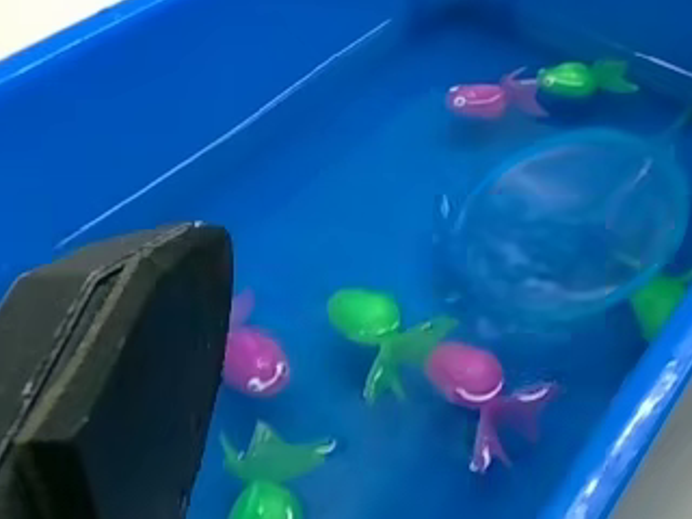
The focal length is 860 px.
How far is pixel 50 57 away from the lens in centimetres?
23.6

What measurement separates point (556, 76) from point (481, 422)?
0.542 ft

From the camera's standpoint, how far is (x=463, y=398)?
0.224m

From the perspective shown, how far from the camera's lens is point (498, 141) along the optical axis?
311 mm

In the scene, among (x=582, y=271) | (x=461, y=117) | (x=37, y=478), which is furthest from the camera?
(x=461, y=117)

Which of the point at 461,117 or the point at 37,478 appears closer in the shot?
the point at 37,478

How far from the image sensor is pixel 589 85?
0.328 meters

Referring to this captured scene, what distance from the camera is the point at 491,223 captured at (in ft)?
0.898

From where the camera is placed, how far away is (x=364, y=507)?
21.0 cm

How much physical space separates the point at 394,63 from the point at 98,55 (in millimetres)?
137

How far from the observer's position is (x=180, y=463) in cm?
8.0

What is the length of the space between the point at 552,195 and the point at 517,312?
0.171 ft

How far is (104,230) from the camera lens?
0.271 metres

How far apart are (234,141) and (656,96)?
0.538 feet

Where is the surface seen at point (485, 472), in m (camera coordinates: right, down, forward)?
(0.036, 0.054, 0.213)

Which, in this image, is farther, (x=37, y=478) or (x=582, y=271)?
(x=582, y=271)

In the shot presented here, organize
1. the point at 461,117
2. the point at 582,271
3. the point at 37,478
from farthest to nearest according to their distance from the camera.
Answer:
1. the point at 461,117
2. the point at 582,271
3. the point at 37,478

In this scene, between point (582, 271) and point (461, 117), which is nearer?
point (582, 271)

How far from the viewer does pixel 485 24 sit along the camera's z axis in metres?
0.366

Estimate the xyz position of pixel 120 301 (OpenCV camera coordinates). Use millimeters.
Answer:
(-18, 3, 71)

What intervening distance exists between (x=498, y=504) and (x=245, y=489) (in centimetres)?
6.3

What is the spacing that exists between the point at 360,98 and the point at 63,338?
276 mm

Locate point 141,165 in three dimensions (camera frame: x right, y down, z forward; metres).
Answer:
(-0.062, -0.029, 0.274)
